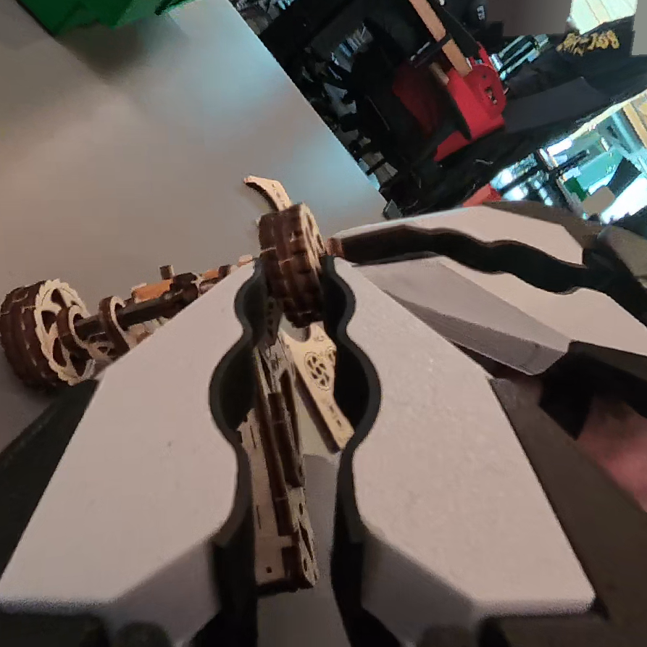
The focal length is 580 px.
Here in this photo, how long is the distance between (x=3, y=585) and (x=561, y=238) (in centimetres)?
19.8

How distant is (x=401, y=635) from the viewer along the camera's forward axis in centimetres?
7.4

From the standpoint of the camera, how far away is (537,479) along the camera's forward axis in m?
0.078

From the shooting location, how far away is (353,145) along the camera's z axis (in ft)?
9.388

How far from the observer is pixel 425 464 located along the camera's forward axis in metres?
0.080

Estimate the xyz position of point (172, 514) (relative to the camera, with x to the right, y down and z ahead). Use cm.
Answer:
(-1.9, 2.4, 7.1)

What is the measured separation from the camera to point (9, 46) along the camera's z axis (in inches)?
9.40

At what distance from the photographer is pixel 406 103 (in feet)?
6.337

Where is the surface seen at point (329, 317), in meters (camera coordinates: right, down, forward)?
(0.001, -0.001, 0.124)

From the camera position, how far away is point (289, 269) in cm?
14.3

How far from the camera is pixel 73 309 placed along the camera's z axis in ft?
0.547

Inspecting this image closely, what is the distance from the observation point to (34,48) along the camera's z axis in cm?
25.1

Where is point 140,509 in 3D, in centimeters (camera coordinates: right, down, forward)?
(-2.3, 2.3, 7.2)
